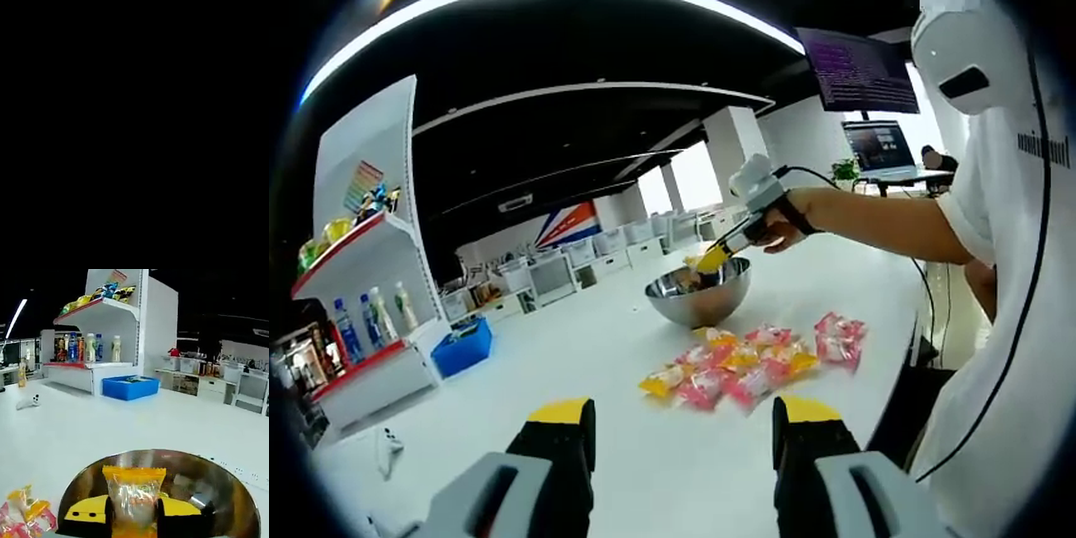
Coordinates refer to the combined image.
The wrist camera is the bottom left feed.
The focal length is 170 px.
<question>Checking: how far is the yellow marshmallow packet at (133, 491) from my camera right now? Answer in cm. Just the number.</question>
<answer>10.1</answer>
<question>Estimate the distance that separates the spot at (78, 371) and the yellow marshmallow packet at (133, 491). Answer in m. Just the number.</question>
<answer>0.923</answer>
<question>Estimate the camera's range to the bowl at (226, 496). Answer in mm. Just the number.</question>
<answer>148</answer>
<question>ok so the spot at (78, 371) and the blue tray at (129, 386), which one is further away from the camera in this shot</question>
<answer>spot at (78, 371)</answer>
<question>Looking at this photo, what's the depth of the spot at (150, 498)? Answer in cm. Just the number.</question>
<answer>9.7</answer>
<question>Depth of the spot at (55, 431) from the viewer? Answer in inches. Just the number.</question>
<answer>18.1</answer>
